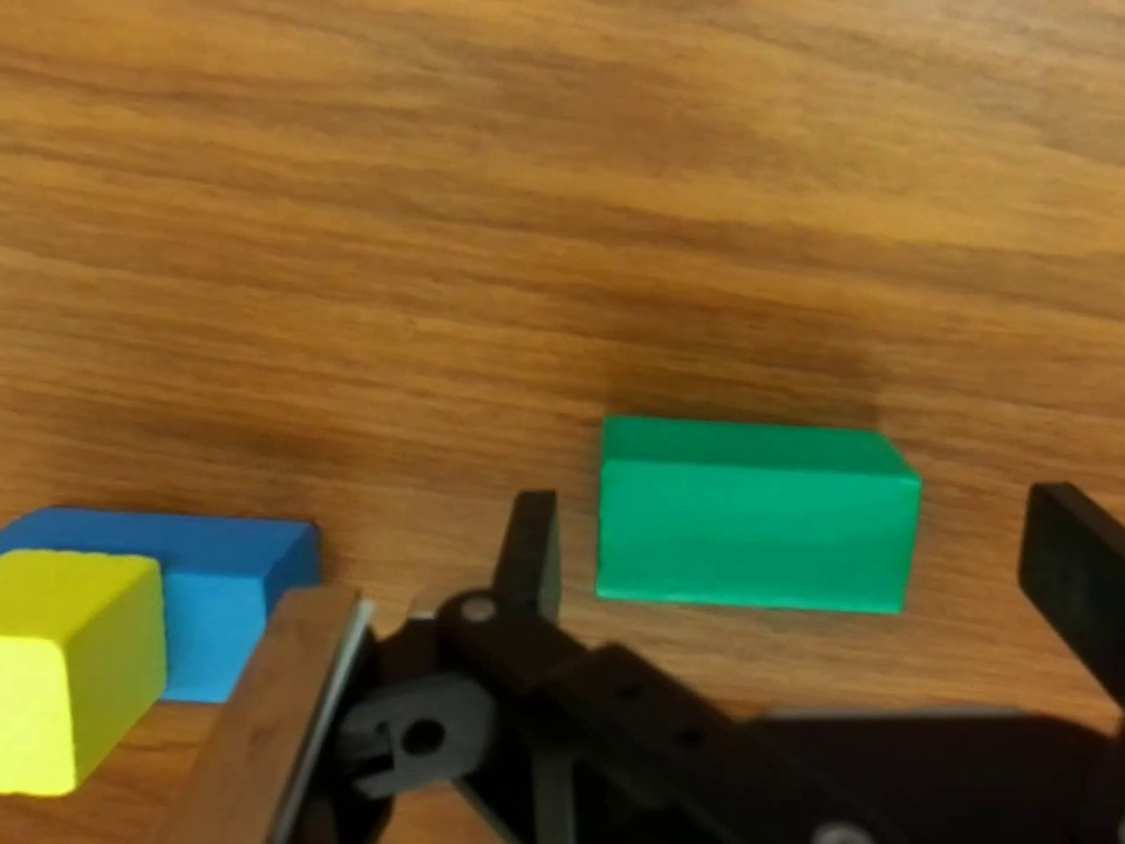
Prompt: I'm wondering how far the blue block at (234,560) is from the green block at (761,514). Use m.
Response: Looks like 0.104 m.

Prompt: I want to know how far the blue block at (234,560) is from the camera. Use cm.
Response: Maybe 17.0 cm.

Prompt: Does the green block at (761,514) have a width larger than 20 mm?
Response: yes

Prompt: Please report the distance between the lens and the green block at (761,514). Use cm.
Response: Approximately 15.7 cm.

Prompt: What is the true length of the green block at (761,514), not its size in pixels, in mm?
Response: Estimated 58 mm.

